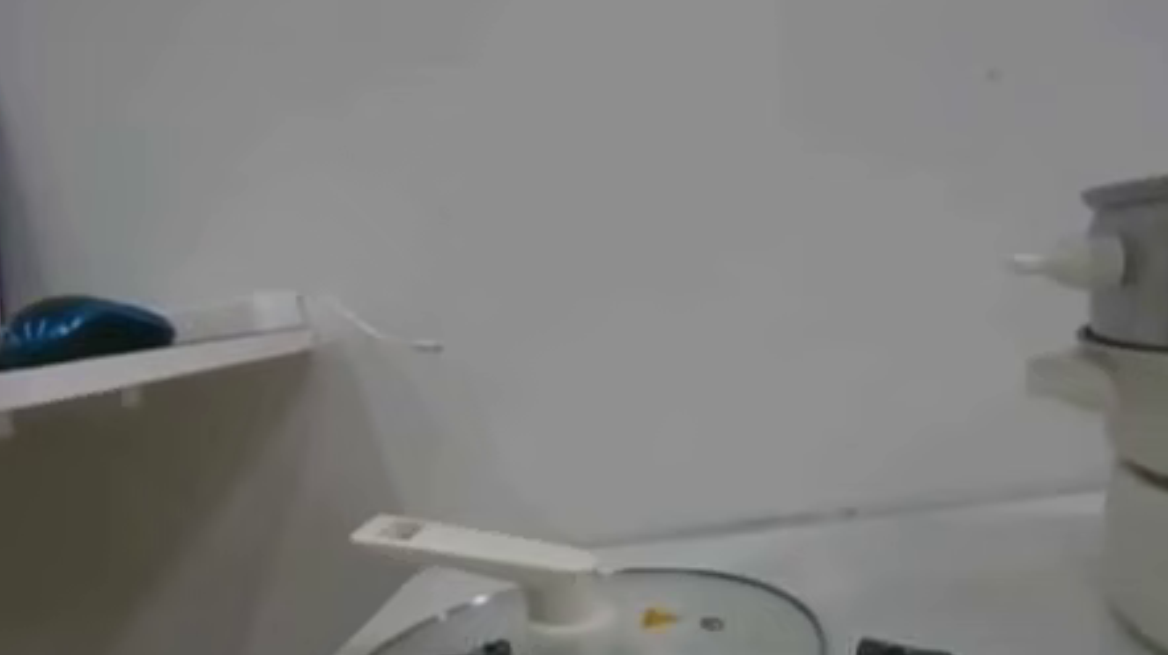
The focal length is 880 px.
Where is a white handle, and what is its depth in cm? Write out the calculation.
Location: (556, 569)
Edges: (371, 551), (602, 595)
Size in the image = √((602 - 371)² + (595 - 551)²) = 235 px
Real size ≈ 13.2 cm
Depth = focal length × real size / size in the image = 880 × 13.2 / 235 = 49.4 cm
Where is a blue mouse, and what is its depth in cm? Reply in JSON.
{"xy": [72, 326], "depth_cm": 49.2}
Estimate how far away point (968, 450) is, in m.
0.70
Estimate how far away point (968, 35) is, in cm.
64.4
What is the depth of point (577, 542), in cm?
73.8
